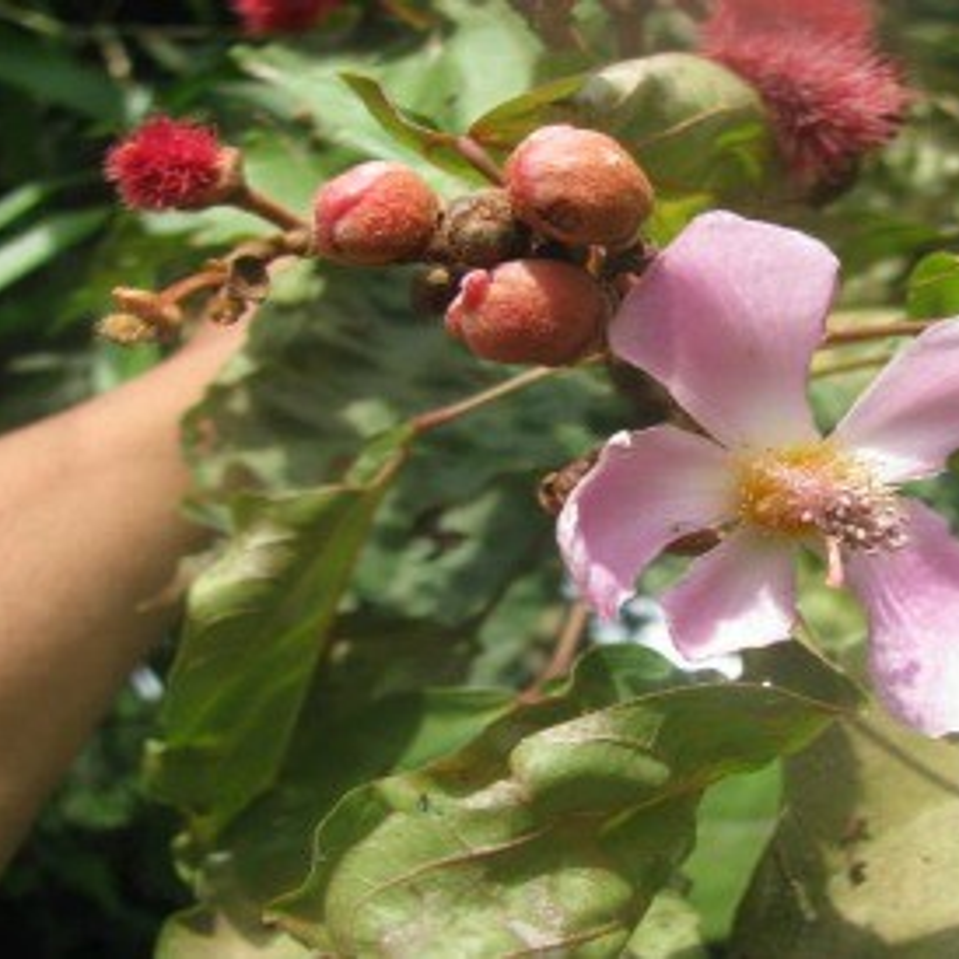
Q: closer one? the sunlit leaf at (260, 638) / the cluster of seed pods at (502, 243)
A: The cluster of seed pods
Q: From where the camera sits, does the pink flower at (831, 481) lie nearer than the spot at pixel (407, 393)? Write 1 for yes and 0 for no.
A: 1
Q: Let me know the depth of the spot at pixel (887, 411).
A: 25.7 cm
Q: The spot at pixel (880, 764) or the brown seed pod at (530, 313), farther from camera?
A: The spot at pixel (880, 764)
Q: Could you tell me how far apart the pink flower at (831, 481) and the cluster of seed pods at (502, 243) really are?
A: 3.7 cm
